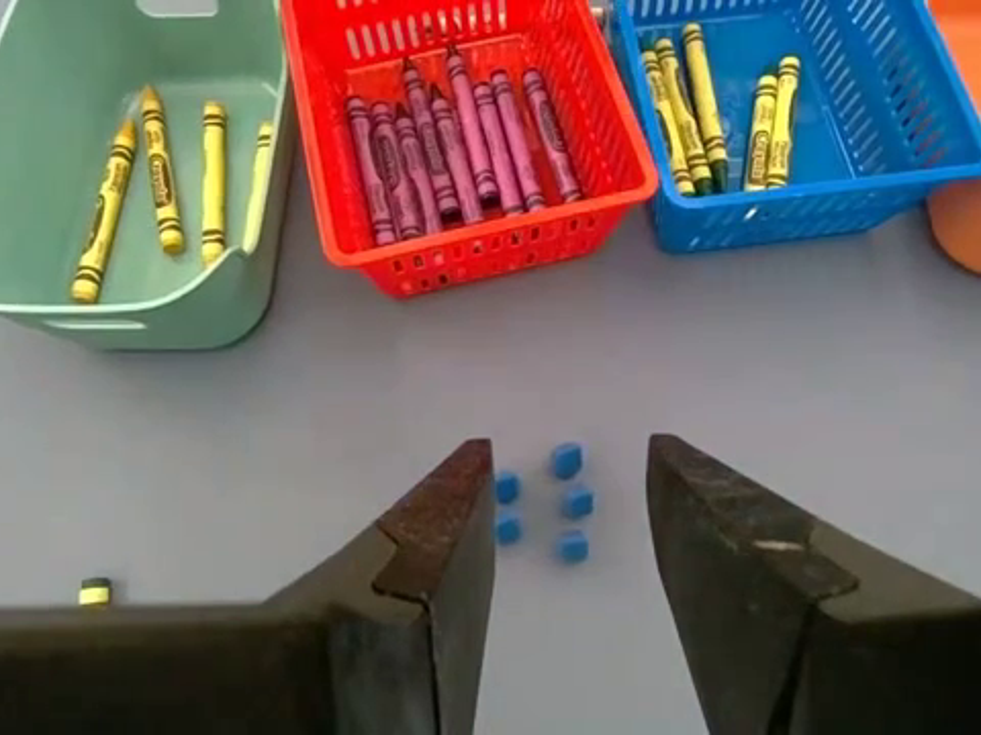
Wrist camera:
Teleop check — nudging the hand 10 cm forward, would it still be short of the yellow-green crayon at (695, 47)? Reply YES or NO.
YES
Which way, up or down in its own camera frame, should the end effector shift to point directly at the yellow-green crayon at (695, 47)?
up
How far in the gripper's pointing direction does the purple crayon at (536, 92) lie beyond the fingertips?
~22.3 cm
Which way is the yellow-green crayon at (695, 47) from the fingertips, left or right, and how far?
right 7.5 cm
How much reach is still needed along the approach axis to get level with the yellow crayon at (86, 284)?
~16.3 cm
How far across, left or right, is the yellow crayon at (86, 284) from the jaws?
left 17.8 cm
